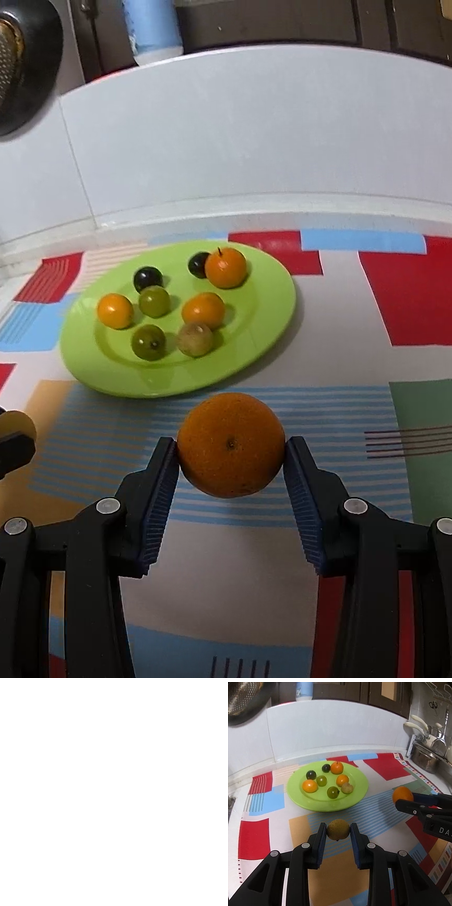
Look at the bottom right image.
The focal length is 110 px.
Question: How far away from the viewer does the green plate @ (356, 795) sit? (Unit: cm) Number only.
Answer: 24.5

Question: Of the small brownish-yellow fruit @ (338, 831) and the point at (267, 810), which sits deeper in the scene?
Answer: point at (267, 810)

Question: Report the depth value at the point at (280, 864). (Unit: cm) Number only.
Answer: 5.7

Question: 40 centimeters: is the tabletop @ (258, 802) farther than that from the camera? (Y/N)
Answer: N

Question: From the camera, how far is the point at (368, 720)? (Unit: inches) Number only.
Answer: 13.9

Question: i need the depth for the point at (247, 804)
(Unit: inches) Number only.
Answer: 8.1

